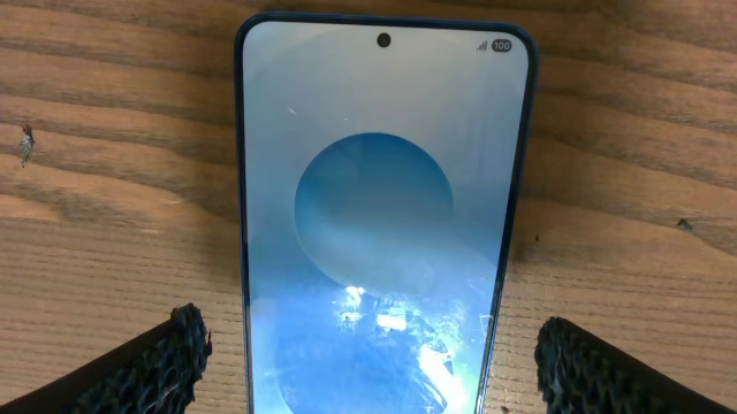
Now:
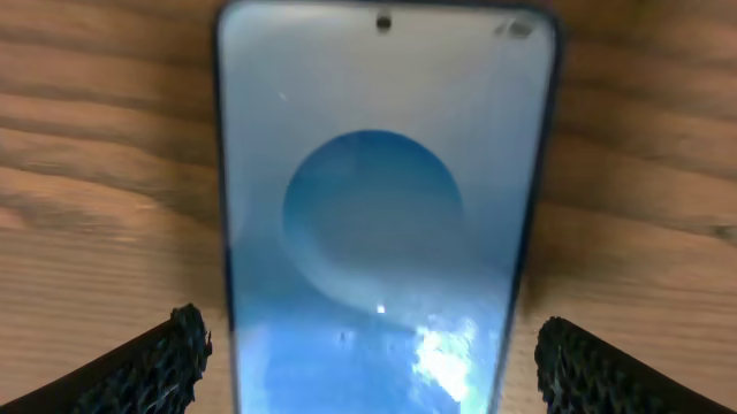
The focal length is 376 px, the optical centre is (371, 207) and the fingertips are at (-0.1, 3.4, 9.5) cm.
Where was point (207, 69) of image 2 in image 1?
[231, 80]
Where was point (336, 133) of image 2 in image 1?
[342, 136]
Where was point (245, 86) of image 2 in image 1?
[264, 95]
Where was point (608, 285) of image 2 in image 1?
[584, 272]
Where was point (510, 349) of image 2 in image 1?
[498, 330]
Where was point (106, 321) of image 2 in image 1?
[132, 306]
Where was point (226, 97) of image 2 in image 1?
[246, 104]
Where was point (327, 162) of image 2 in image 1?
[334, 161]
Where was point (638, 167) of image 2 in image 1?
[608, 165]
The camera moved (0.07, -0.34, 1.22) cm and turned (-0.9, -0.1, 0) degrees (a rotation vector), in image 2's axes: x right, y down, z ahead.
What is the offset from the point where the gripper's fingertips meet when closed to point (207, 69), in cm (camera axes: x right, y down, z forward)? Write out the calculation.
Same point in image 1: (231, 80)
Lens distortion: small
Without the rotation = (231, 80) rotated by (0.9, 0.1, 0) degrees = (231, 73)
Shift in x = 231 − 207 = 24 px
Pixels from centre = 231 − 371 = -140 px
Depth = (focal length × move right − pixels from centre × move ahead) / shift = (376 × 0.07 − (-140) × 1.22) / 24 = (26.32 − (-170.8)) / 24 = 197.12 / 24 = 8.2 cm
Right of the camera = (x − centre x) × depth / focal length = (207 − 371) × 8.2 / 376 = -3.6 cm
Down from the camera = (y − centre y) × depth / focal length = (69 − 207) × 8.2 / 376 = -3.0 cm
Offset = (right, down, depth) − fingertips = (-3.6, -3.0, 8.2) − (-0.1, 3.4, 9.5) = (-3.5, -6.4, -1.3) cm
Between the fingers? no
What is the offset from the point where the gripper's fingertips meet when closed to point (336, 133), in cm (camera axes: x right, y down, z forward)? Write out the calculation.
Same point in image 1: (342, 136)
Lens distortion: small
Without the rotation = (342, 136) rotated by (0.9, 0.1, 0) degrees = (343, 130)
Shift in x = 343 − 336 = 7 px, too small to triangulate
Depth ≈ 9.3 cm
Right of the camera = (x − centre x) × depth / focal length = (336 − 371) × 9.3 / 376 = -0.9 cm
Down from the camera = (y − centre y) × depth / focal length = (133 − 207) × 9.3 / 376 = -1.8 cm
Offset = (right, down, depth) − fingertips = (-0.9, -1.8, 9.3) − (-0.1, 3.4, 9.5) = (-0.8, -5.2, -0.2) cm
Between the fingers? no
